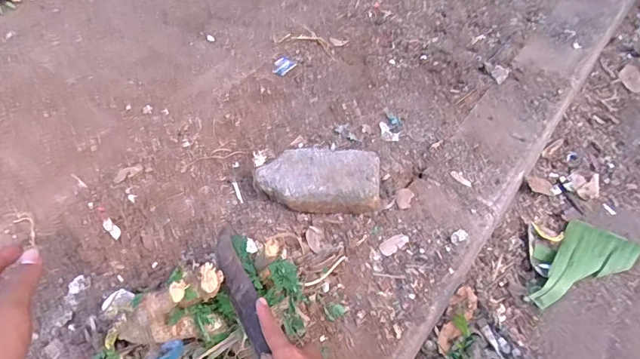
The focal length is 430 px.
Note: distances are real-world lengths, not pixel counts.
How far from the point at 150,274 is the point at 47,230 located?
8.95 inches

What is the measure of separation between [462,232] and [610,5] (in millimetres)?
974

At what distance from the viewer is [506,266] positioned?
763 millimetres

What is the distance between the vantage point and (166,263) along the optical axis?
691 mm

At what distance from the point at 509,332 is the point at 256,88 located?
2.355 ft

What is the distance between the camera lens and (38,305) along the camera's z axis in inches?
25.87

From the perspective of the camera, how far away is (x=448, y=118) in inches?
34.68

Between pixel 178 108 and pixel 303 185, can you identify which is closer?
pixel 303 185

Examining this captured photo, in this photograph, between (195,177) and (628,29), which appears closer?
(195,177)

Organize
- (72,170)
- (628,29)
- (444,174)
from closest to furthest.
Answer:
(444,174), (72,170), (628,29)

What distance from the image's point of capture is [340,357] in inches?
22.83

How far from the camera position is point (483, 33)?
1.110 metres

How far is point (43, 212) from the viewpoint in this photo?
0.786 m

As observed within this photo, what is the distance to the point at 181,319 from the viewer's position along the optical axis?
54.9 cm

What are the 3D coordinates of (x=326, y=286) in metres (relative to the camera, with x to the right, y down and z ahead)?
(0.010, 0.159, 0.643)

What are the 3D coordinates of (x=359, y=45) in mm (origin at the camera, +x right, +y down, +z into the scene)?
(100, -339, 1093)

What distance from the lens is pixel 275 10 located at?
1.239m

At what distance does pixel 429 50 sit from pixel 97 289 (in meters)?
0.884

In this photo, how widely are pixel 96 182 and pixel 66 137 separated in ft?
0.505

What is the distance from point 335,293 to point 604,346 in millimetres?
431

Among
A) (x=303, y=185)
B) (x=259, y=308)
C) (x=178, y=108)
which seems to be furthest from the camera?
(x=178, y=108)

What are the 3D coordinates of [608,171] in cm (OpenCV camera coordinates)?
(60.3, -1.7, 90.3)
